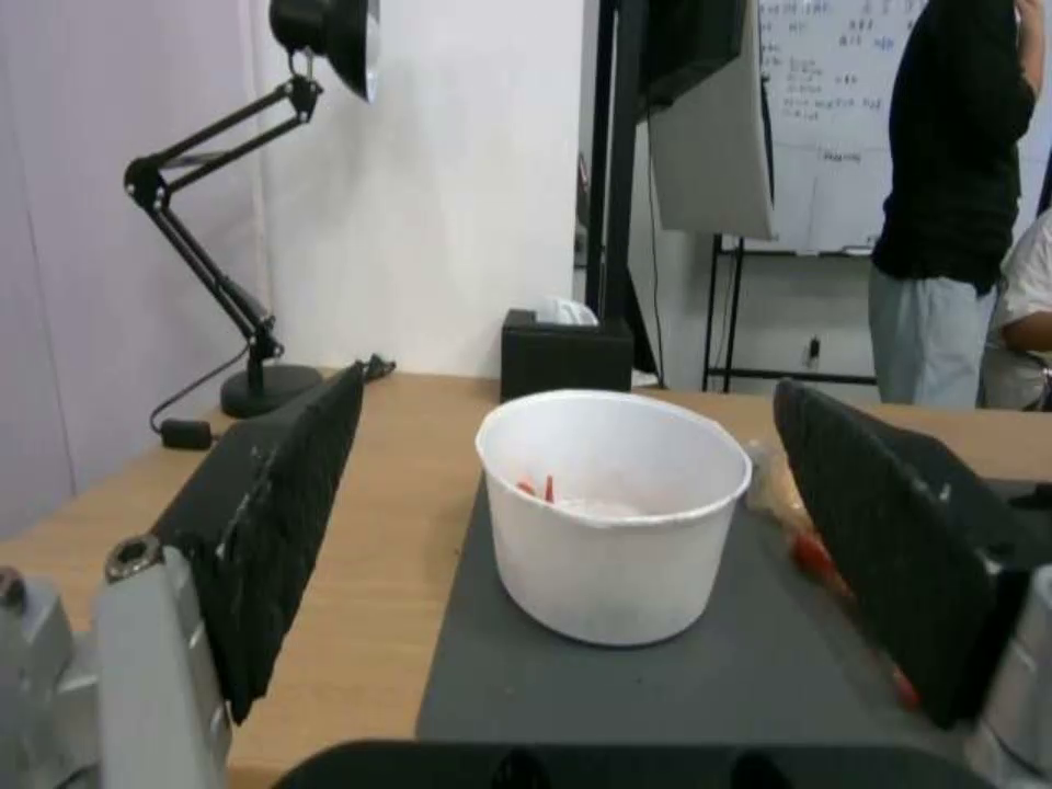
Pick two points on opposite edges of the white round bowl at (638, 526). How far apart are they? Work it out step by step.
Real size ~ 19.0 cm
Edge pixels: (486, 473), (722, 556)
Size in pixels = sqrt((722 - 486)**2 + (556 - 473)**2) = 250 px
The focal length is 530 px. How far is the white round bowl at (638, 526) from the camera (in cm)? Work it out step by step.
Depth = focal length * real size / size in pixels = 530 * 19.0 / 250 = 40.3 cm
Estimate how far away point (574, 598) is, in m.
0.393
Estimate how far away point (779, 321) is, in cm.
286.2
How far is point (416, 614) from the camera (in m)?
0.442
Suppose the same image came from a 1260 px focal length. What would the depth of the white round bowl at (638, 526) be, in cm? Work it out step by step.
Depth = focal length * real size / size in pixels = 1260 * 19.0 / 250 = 95.8 cm
